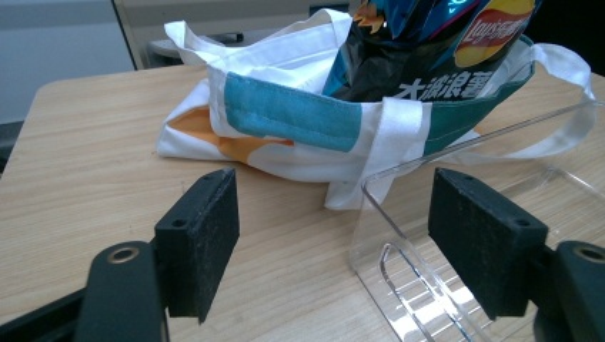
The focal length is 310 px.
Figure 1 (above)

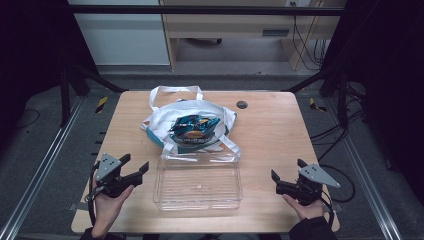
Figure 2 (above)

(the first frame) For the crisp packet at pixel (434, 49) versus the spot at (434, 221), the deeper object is the crisp packet at pixel (434, 49).
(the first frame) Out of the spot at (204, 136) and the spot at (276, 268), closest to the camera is the spot at (276, 268).
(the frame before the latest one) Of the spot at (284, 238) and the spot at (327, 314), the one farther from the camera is the spot at (284, 238).
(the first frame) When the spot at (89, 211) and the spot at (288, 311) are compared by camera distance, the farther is the spot at (89, 211).
